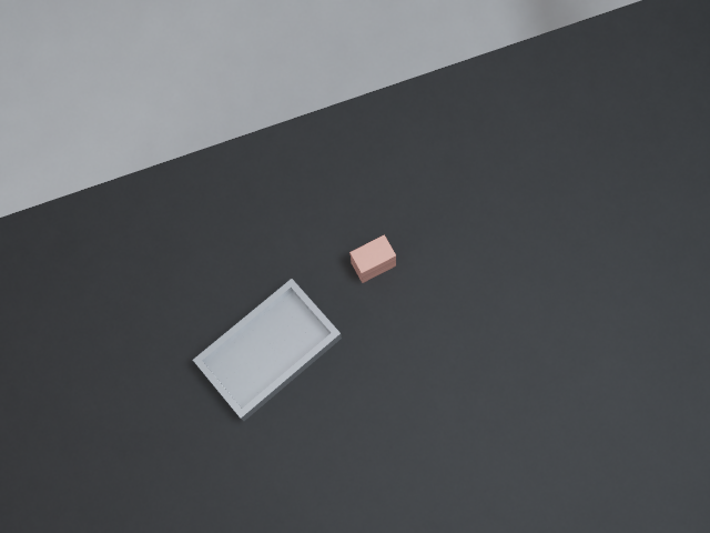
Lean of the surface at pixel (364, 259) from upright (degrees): 90
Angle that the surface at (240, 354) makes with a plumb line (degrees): 90
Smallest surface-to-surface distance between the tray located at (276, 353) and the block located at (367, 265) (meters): 0.049
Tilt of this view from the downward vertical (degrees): 18
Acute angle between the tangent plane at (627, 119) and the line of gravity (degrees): 90
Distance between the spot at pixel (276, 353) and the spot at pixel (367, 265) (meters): 0.114
